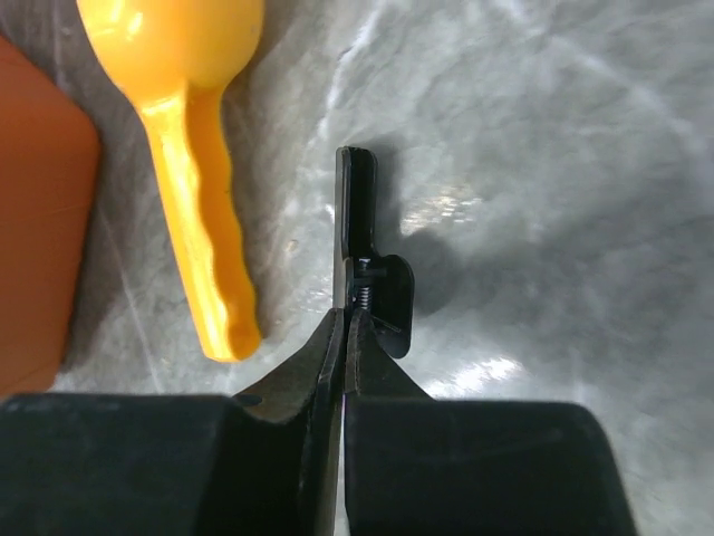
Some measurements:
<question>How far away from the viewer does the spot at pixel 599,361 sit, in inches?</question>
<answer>5.4</answer>
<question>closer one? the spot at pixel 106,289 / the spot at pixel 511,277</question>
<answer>spot at pixel 511,277</answer>
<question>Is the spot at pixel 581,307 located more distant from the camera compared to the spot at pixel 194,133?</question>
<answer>no</answer>
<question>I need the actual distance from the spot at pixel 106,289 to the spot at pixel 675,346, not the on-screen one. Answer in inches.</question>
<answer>11.3</answer>
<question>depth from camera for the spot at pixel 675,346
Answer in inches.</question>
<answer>5.0</answer>
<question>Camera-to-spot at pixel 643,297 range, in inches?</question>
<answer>5.0</answer>
